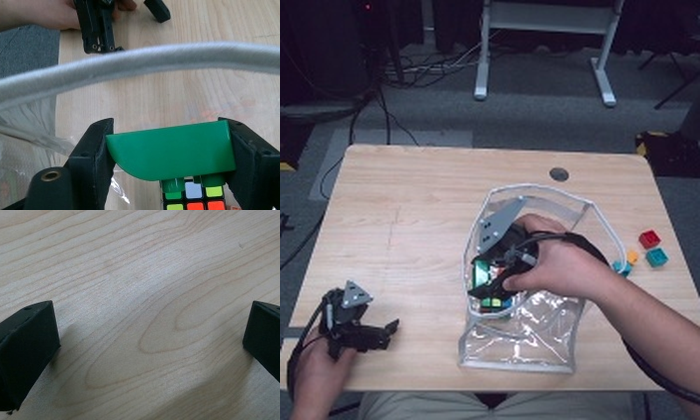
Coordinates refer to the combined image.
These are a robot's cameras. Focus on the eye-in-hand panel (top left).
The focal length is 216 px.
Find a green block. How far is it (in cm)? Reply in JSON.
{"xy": [170, 150], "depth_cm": 8.3}
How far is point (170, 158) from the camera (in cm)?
8.2
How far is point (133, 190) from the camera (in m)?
0.25
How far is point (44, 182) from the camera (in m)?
0.06
